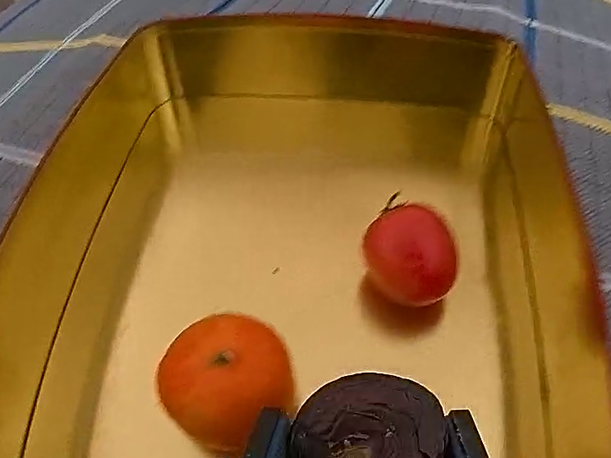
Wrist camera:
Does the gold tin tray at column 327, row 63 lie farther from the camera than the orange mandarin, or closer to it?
Farther

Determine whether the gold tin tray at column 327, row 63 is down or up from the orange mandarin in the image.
Up

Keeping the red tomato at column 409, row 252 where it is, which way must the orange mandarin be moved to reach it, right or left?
Right

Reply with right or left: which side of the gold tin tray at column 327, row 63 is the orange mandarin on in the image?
Left

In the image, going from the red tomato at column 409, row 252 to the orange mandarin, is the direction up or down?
Down

